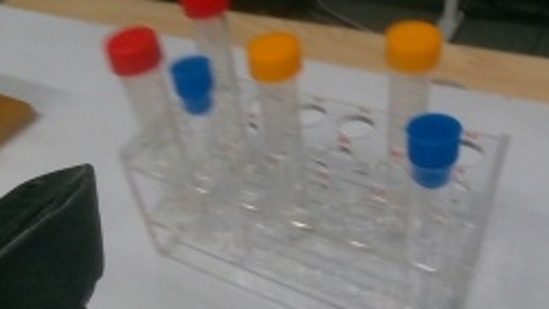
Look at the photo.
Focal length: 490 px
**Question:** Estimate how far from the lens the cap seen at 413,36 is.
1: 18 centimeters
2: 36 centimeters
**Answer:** 1

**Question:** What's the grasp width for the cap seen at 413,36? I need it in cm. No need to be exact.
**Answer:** 2 centimeters.

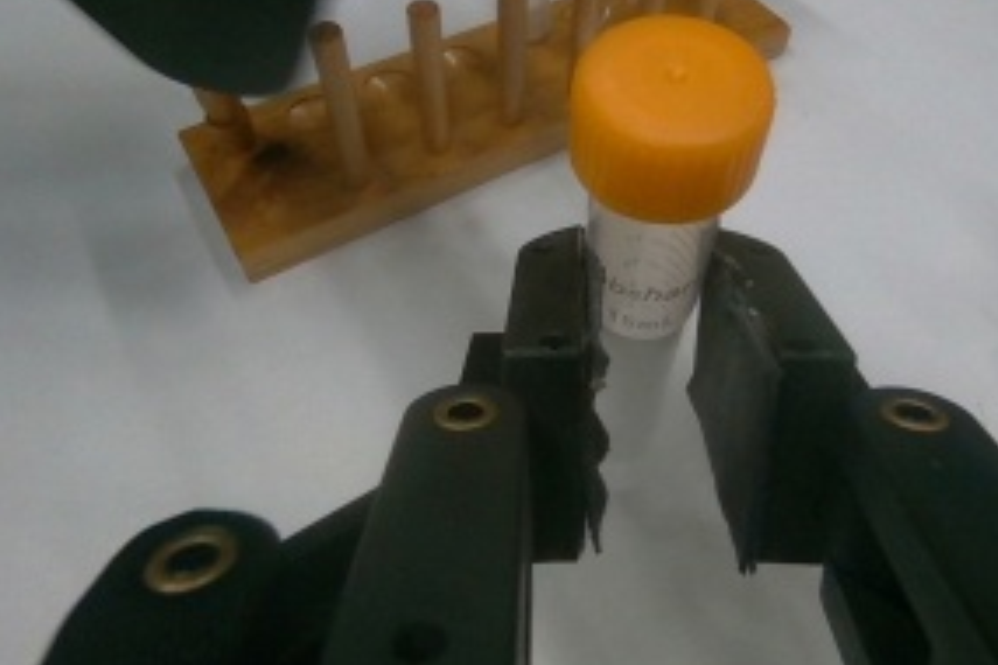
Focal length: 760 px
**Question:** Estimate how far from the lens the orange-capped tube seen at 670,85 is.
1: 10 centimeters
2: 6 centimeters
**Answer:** 2

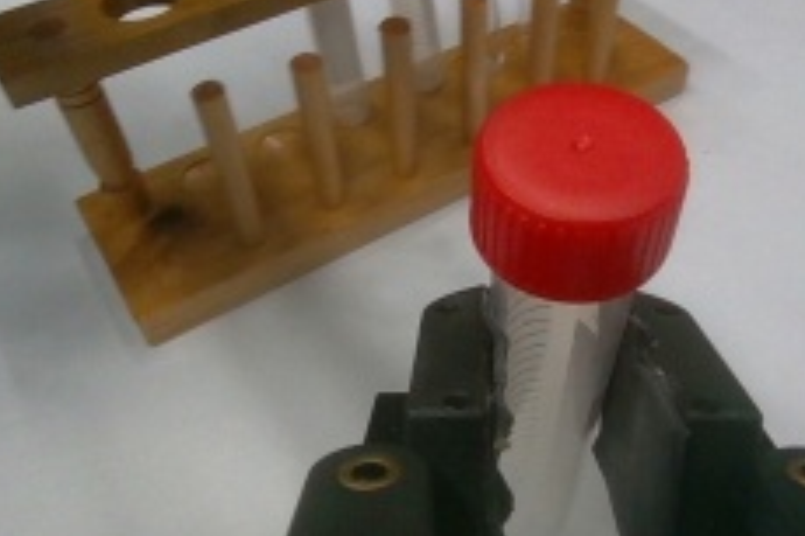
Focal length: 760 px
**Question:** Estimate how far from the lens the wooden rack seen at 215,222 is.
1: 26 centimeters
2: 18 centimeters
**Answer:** 1

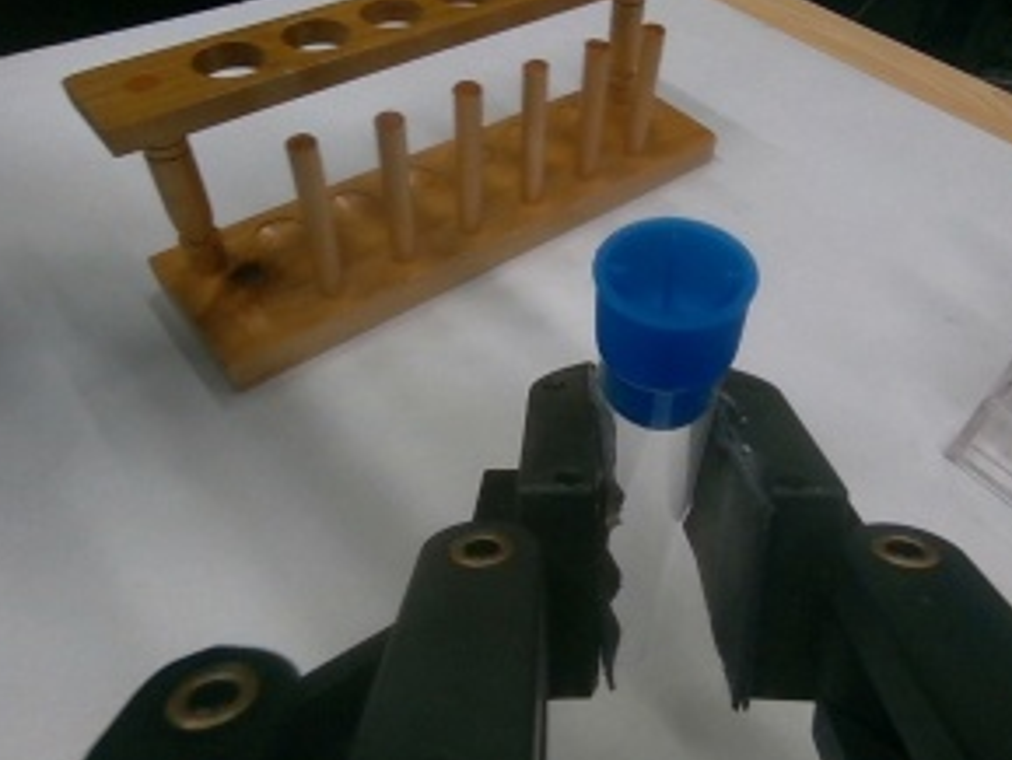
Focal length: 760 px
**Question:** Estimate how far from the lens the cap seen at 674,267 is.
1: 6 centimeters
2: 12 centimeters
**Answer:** 1

